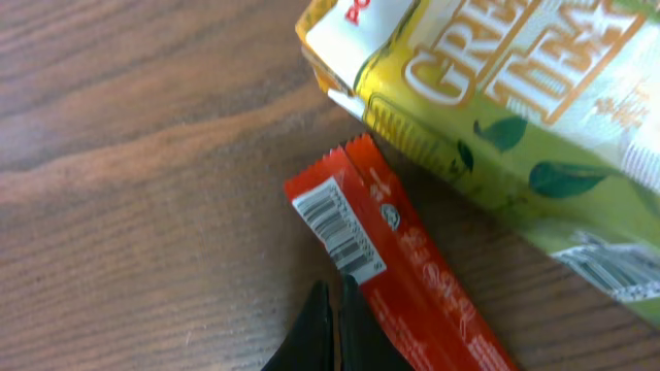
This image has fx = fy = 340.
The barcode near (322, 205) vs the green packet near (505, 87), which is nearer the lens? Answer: Should be the green packet.
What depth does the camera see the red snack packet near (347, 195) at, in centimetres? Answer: Depth: 10.5 centimetres.
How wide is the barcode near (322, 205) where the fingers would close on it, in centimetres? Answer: About 1.3 centimetres, judging by the image.
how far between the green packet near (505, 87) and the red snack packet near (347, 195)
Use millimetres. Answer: I'd say 52 millimetres.
